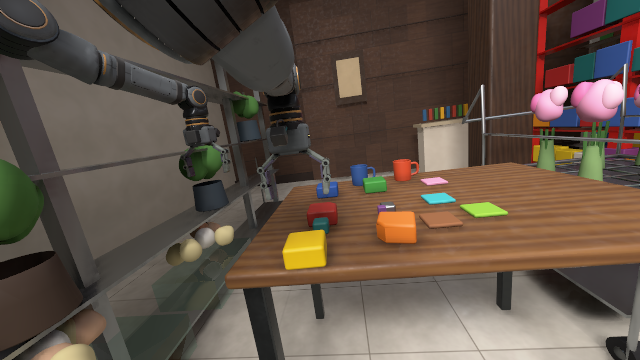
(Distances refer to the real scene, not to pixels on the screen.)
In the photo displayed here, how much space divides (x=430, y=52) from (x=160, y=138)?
15.657 feet

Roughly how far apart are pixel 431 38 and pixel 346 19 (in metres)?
1.589

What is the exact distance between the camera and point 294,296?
5.264 feet

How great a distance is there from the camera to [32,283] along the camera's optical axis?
2.206 feet

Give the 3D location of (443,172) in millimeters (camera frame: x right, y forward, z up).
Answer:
(603, 1143, 37)

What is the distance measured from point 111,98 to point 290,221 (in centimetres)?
321.3

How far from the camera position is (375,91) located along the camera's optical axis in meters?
4.544

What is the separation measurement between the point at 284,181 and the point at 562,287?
4.632 metres

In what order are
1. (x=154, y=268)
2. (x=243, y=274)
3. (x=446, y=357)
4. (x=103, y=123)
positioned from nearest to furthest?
1. (x=243, y=274)
2. (x=446, y=357)
3. (x=154, y=268)
4. (x=103, y=123)

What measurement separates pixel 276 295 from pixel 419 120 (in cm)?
420.8

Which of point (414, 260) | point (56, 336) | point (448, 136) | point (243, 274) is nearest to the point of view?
point (414, 260)

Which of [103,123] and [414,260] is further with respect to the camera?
[103,123]

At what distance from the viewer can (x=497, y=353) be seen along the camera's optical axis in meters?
1.055

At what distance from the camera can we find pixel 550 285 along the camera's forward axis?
1.395 m

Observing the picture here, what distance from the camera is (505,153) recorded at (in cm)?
250.6

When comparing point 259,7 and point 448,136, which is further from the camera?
point 448,136

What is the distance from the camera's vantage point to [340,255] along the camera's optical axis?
53.2cm

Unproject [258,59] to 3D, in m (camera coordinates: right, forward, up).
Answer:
(-0.048, 0.183, 0.094)

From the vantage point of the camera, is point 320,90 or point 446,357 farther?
point 320,90

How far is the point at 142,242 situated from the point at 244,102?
66.12 inches

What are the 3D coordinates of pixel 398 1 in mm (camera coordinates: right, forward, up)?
(1401, 4183, 3187)

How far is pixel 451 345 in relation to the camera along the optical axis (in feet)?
3.672

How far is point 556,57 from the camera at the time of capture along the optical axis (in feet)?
14.652
